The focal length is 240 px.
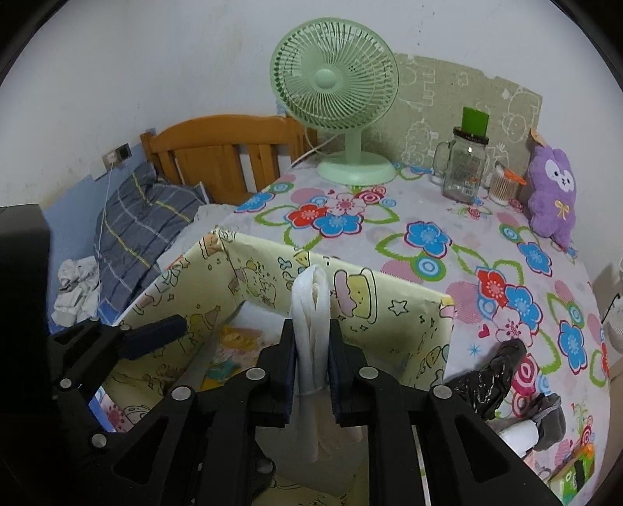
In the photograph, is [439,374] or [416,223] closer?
[439,374]

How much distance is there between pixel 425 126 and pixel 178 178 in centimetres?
105.7

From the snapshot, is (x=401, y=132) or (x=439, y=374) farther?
(x=401, y=132)

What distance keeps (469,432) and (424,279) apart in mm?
240

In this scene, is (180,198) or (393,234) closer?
(393,234)

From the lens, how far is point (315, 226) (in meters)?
0.36

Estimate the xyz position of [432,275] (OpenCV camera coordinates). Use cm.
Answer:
(15.2, 1.1, 27.0)

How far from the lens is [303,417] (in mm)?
100

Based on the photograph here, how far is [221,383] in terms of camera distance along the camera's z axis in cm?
16.0

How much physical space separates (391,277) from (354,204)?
0.28 metres

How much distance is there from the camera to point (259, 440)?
0.497 ft

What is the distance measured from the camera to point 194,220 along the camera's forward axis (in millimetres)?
708

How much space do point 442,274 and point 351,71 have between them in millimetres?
316

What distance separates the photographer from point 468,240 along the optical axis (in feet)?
1.02

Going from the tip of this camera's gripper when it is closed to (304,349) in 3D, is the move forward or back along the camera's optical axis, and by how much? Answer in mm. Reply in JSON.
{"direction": "back", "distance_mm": 31}

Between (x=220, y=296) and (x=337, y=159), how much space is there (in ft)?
1.37

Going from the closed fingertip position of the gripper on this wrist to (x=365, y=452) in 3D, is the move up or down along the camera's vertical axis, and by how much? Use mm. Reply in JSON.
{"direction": "down", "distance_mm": 106}

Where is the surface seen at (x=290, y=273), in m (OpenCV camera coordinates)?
(-0.014, 0.005, 0.178)

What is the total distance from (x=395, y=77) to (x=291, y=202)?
281mm

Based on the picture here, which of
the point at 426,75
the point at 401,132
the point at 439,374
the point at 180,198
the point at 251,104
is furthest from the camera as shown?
the point at 180,198

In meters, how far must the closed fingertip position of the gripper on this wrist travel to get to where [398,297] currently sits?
0.06

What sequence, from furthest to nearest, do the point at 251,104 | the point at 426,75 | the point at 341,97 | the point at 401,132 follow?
the point at 251,104, the point at 401,132, the point at 426,75, the point at 341,97

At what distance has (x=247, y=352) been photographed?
0.18 metres

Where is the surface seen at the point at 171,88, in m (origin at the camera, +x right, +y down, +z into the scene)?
(-0.560, -0.721, 0.647)

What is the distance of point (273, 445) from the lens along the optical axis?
0.15 metres

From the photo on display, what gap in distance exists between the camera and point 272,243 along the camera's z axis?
0.574 feet

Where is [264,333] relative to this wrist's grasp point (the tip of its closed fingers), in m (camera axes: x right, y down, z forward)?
(-0.039, 0.020, 0.066)
